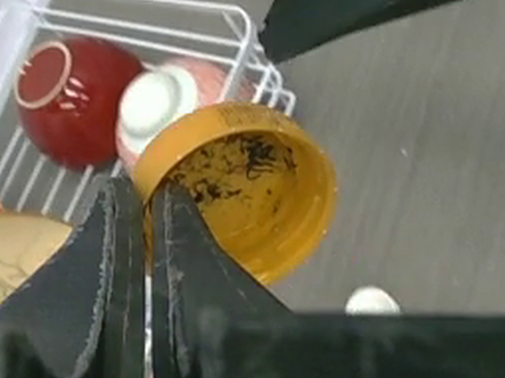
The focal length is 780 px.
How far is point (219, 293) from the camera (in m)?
0.10
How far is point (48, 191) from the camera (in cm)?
68.0
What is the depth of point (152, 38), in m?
0.69
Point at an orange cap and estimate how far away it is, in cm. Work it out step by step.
Pixel: (241, 188)
Edges: (169, 126), (325, 234)
Size in the image = sqrt((325 - 169)^2 + (234 - 126)^2) = 190 px
True size: about 4.1 cm
Distance from the camera = focal length * true size / size in the image = 780 * 4.1 / 190 = 16.8 cm
